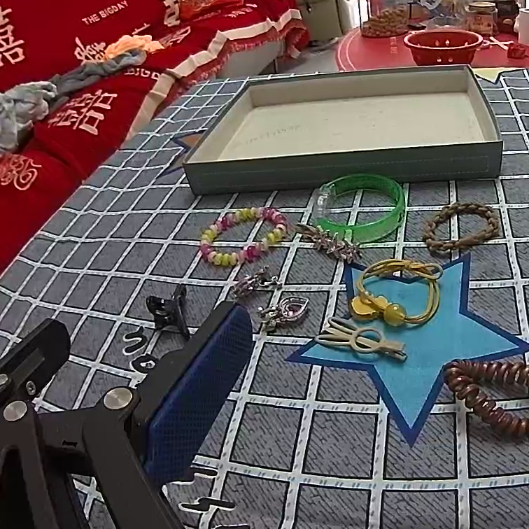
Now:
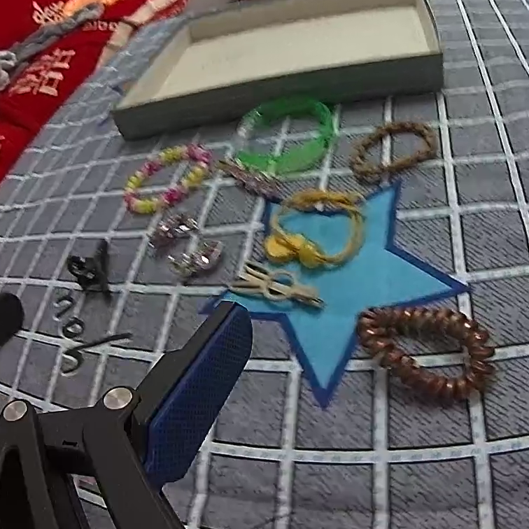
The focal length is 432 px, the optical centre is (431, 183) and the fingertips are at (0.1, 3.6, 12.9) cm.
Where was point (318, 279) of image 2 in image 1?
[400, 336]
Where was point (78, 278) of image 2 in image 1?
[156, 318]
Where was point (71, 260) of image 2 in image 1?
[148, 300]
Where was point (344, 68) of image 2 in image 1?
[411, 149]
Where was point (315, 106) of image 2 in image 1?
[387, 183]
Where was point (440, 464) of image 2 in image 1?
[514, 488]
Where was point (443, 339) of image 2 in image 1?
[514, 387]
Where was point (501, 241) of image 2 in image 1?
out of view
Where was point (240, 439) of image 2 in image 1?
[330, 471]
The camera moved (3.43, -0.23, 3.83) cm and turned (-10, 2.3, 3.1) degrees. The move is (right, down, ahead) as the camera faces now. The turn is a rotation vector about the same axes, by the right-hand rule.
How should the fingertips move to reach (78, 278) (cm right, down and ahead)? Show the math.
Match in image 1: (156, 318)
Lens distortion: too large to triangulate
Depth ≈ 19.3 cm
Right of the camera ≈ -21.6 cm
Down from the camera ≈ 5.8 cm
From the fingertips = (right, down, depth) − fingertips = (-21.6, 5.8, 19.3) − (0.1, 3.6, 12.9) = (-21.7, 2.2, 6.4) cm
Between the fingers? no
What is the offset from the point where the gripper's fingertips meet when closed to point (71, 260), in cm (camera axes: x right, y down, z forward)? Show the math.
Match in image 1: (148, 300)
Lens distortion: too large to triangulate
Depth ≈ 19.1 cm
Right of the camera ≈ -21.9 cm
Down from the camera ≈ 4.7 cm
From the fingertips = (right, down, depth) − fingertips = (-21.9, 4.7, 19.1) − (0.1, 3.6, 12.9) = (-22.0, 1.1, 6.2) cm
Between the fingers? no
